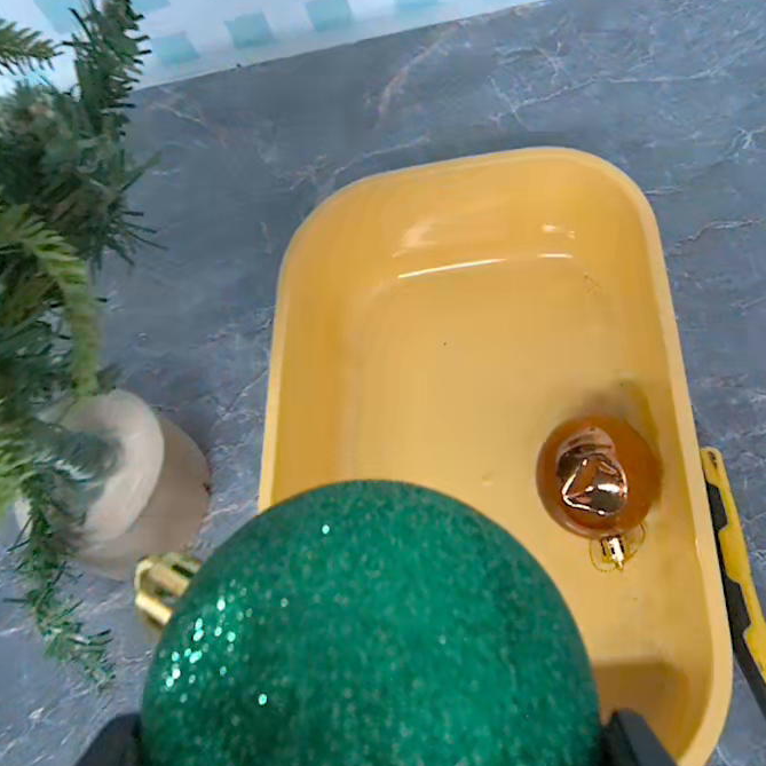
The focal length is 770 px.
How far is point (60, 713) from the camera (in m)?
0.358
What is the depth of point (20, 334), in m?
0.183
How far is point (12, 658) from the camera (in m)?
0.377
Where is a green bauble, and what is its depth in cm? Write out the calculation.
Position in the image: (372, 695)
Edges: (143, 755), (597, 755)
Size in the image = 597 − 143 = 454 px
Real size ≈ 4.8 cm
Depth = focal length × real size / size in the image = 770 × 4.8 / 454 = 8.1 cm
